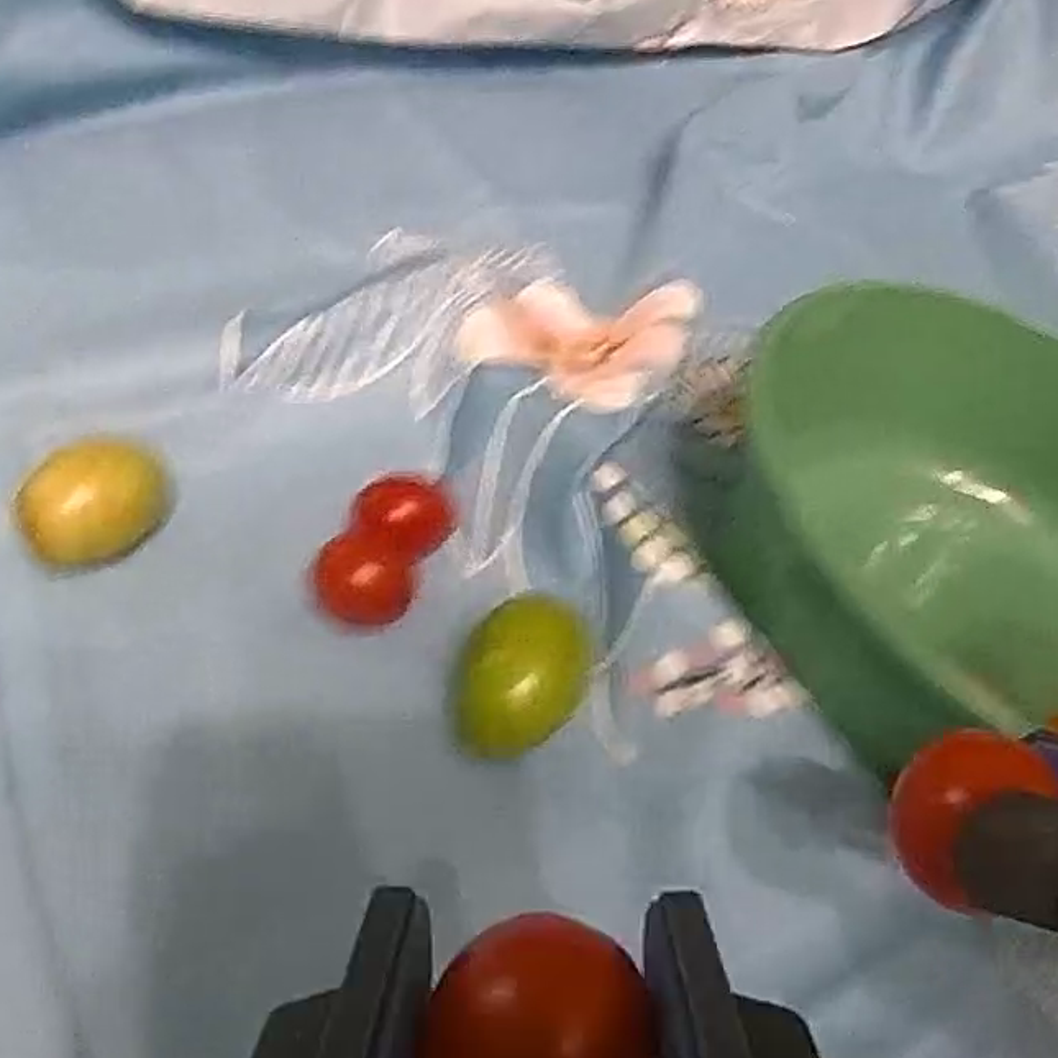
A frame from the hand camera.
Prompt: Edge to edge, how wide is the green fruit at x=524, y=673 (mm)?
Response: roughly 32 mm

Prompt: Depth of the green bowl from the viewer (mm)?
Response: roughly 357 mm

